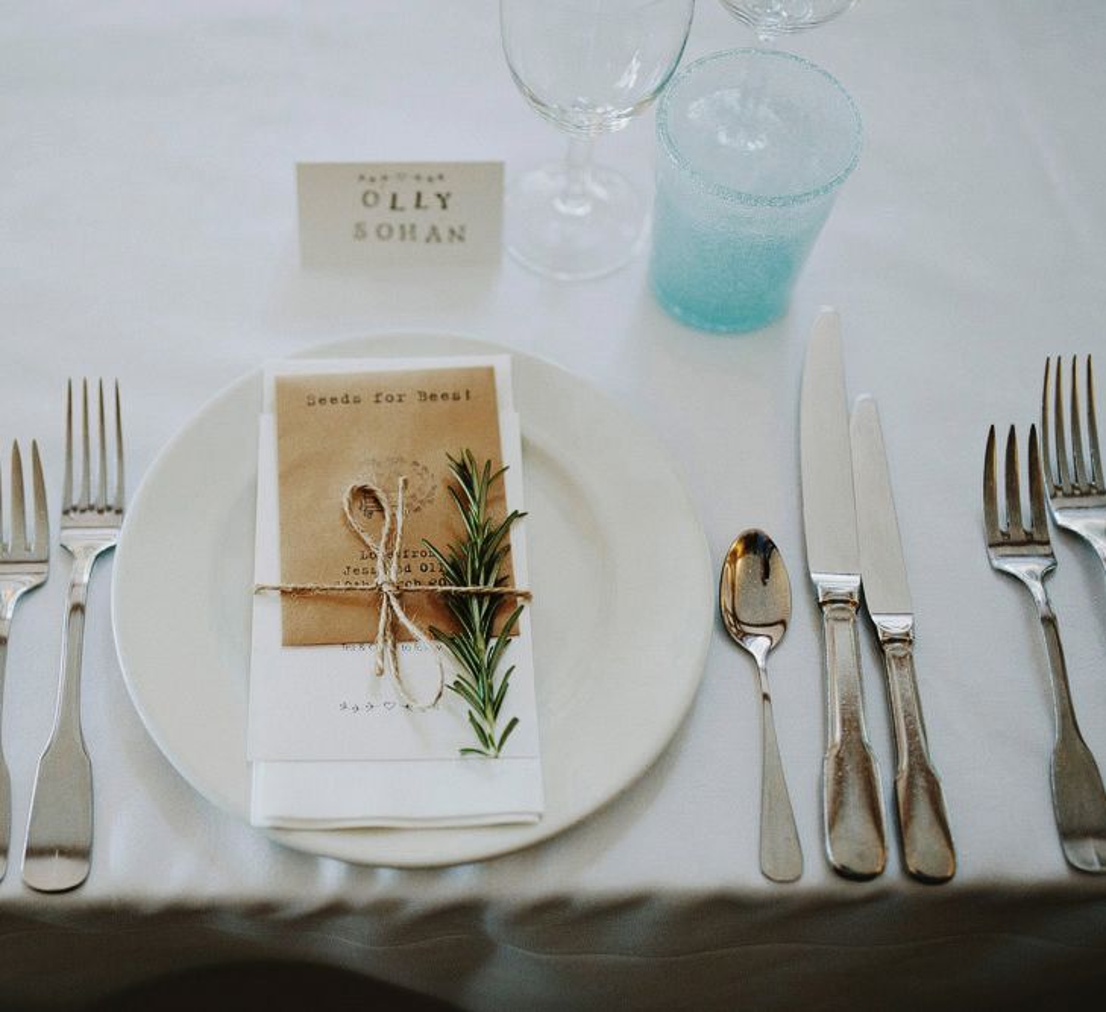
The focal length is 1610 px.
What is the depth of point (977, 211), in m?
0.85
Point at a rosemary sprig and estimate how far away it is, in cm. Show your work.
Pixel: (478, 607)
Edge pixels: (466, 449), (487, 756)
Span in pixels = √((487 − 466)² + (756 − 449)²) = 308 px
Actual span ≈ 12.7 cm
Depth = focal length × actual span ÷ span in pixels = 1610 × 12.7 ÷ 308 = 66.4 cm
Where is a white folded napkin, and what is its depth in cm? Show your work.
Pixel: (357, 712)
Edge pixels: (352, 361), (389, 826)
Span in pixels = √((389 − 352)² + (826 − 361)²) = 466 px
Actual span ≈ 18.2 cm
Depth = focal length × actual span ÷ span in pixels = 1610 × 18.2 ÷ 466 = 62.9 cm
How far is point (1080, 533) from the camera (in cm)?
72.0
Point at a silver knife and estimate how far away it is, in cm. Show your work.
Pixel: (836, 610)
Edge pixels: (818, 319), (859, 874)
Span in pixels = √((859 − 818)² + (874 − 319)²) = 557 px
Actual span ≈ 23.9 cm
Depth = focal length × actual span ÷ span in pixels = 1610 × 23.9 ÷ 557 = 69.1 cm
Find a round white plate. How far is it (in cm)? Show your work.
Pixel: (577, 580)
Edge pixels: (117, 607), (709, 598)
Span in pixels = √((709 − 117)² + (607 − 598)²) = 592 px
Actual span ≈ 24.5 cm
Depth = focal length × actual span ÷ span in pixels = 1610 × 24.5 ÷ 592 = 66.6 cm
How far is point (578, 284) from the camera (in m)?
0.81
